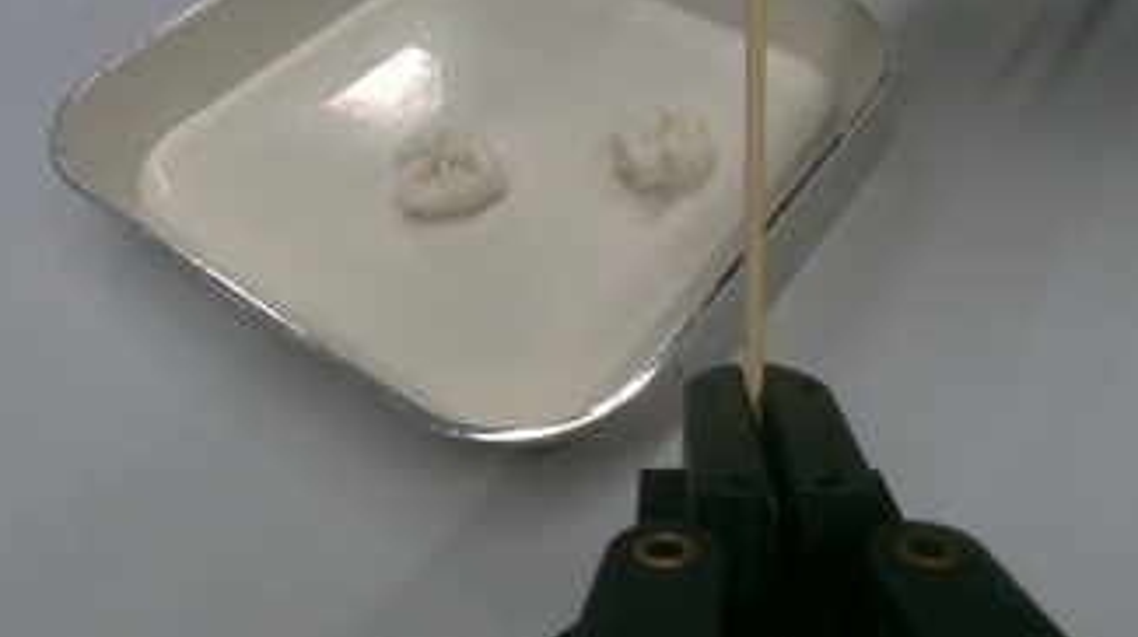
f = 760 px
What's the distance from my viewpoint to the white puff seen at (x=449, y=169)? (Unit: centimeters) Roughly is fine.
17 centimeters.

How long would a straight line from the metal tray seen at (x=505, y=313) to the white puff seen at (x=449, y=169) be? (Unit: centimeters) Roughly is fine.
4 centimeters.

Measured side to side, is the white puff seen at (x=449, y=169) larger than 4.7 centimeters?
No.

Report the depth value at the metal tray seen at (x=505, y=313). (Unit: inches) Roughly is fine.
6 inches.

